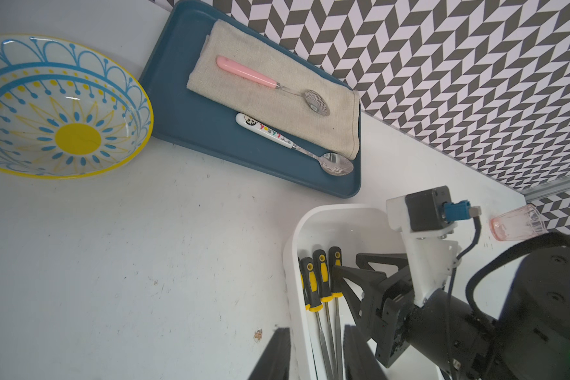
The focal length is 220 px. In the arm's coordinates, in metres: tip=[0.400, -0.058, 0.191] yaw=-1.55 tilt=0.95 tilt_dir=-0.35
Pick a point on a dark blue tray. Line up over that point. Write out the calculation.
Dark blue tray: pixel (196, 123)
Going straight down, the gripper lands at: (228, 312)
Gap right in the image ≈ -0.069 m
Gap up in the image ≈ 0.218 m
Image right, in the arm's axes = (cos(yaw), sin(yaw)) = (cos(-1.55), sin(-1.55)) = (0.021, -1.000)
Image up, in the arm's axes = (-sin(yaw), cos(yaw)) = (1.000, 0.021)
Move = gap right * image right + gap up * image up = -0.069 * (0.021, -1.000) + 0.218 * (1.000, 0.021) = (0.217, 0.074) m
Goal = tip + move = (0.400, -0.058) + (0.217, 0.074) = (0.617, 0.016) m
Distance to move = sqrt(0.217^2 + 0.074^2) = 0.229 m
Lined up before the move (within 0.02 m)? 0.229 >= 0.02, so no
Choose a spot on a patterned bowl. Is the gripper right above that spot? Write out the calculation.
Patterned bowl: pixel (64, 108)
Going straight down, the gripper lands at: (228, 312)
Gap right in the image ≈ -0.191 m
Gap up in the image ≈ 0.186 m
Image right, in the arm's axes = (cos(yaw), sin(yaw)) = (cos(-1.55), sin(-1.55)) = (0.021, -1.000)
Image up, in the arm's axes = (-sin(yaw), cos(yaw)) = (1.000, 0.021)
Move = gap right * image right + gap up * image up = -0.191 * (0.021, -1.000) + 0.186 * (1.000, 0.021) = (0.182, 0.195) m
Goal = tip + move = (0.400, -0.058) + (0.182, 0.195) = (0.582, 0.137) m
Distance to move = sqrt(0.182^2 + 0.195^2) = 0.267 m
Lined up (within 0.02 m)? 0.267 >= 0.02, so no
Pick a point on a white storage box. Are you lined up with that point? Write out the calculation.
White storage box: pixel (352, 227)
Going straight down, the gripper lands at: (228, 312)
Gap right in the image ≈ 0.169 m
Gap up in the image ≈ 0.110 m
Image right, in the arm's axes = (cos(yaw), sin(yaw)) = (cos(-1.55), sin(-1.55)) = (0.021, -1.000)
Image up, in the arm's axes = (-sin(yaw), cos(yaw)) = (1.000, 0.021)
Move = gap right * image right + gap up * image up = 0.169 * (0.021, -1.000) + 0.110 * (1.000, 0.021) = (0.114, -0.167) m
Goal = tip + move = (0.400, -0.058) + (0.114, -0.167) = (0.514, -0.225) m
Distance to move = sqrt(0.114^2 + (-0.167)^2) = 0.202 m
Lined up (within 0.02 m)? 0.202 >= 0.02, so no
